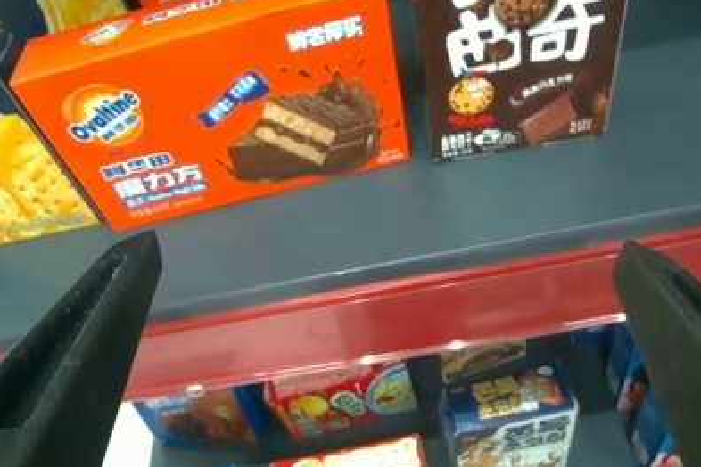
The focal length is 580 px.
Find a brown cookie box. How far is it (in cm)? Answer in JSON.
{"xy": [521, 18], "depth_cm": 25.5}
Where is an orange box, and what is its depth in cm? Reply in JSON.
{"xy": [211, 102], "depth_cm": 27.8}
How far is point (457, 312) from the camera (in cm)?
27.8
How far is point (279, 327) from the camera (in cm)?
28.5
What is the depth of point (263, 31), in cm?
25.4
